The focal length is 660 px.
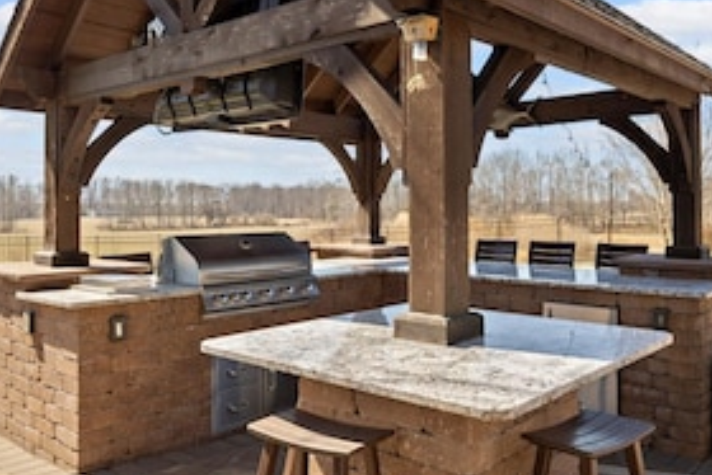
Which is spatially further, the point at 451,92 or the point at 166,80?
the point at 166,80

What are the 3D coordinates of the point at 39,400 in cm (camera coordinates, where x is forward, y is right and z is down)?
(522, -237, 121)

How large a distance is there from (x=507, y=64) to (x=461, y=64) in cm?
45

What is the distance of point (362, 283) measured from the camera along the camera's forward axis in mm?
6895

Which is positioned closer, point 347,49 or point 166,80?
point 347,49

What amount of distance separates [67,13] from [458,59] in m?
4.04

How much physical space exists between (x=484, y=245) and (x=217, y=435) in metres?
4.24

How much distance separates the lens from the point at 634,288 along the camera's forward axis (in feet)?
17.6

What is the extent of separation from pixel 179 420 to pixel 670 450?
387 cm

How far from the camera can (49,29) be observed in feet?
19.1

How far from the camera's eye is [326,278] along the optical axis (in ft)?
21.3

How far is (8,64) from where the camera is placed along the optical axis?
578cm

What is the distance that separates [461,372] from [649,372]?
3.08 metres

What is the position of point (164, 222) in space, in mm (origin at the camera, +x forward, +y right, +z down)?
(45275, -12741, -1185)

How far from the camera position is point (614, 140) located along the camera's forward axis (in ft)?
65.2

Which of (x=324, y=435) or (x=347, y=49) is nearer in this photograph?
(x=324, y=435)

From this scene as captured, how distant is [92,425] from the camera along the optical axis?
4908mm

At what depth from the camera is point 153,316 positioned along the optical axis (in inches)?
204

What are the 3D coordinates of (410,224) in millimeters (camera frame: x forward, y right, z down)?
(3422, 295, -76)

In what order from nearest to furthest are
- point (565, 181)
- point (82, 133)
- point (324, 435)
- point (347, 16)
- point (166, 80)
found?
point (324, 435), point (347, 16), point (166, 80), point (82, 133), point (565, 181)

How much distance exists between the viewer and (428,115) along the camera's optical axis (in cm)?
327

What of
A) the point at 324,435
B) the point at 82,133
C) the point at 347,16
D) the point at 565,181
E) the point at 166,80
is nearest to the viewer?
the point at 324,435

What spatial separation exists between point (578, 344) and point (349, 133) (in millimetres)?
6237
